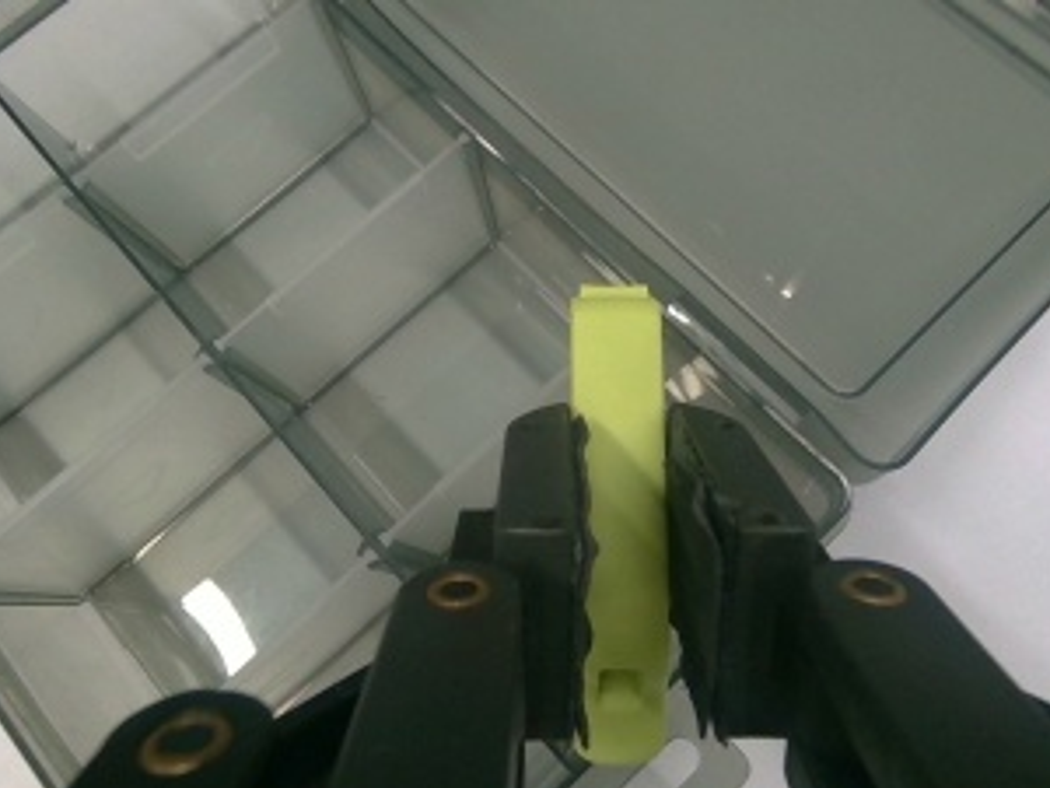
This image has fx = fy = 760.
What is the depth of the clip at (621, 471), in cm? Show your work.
Physical size ≈ 5.5 cm
Endpoints: (618, 288), (627, 760)
Size in the image = √((627 - 618)² + (760 - 288)²) = 472 px
Depth = focal length × physical size / size in the image = 760 × 5.5 / 472 = 8.9 cm
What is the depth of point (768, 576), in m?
0.071
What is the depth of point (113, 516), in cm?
15.3
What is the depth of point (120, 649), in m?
0.166
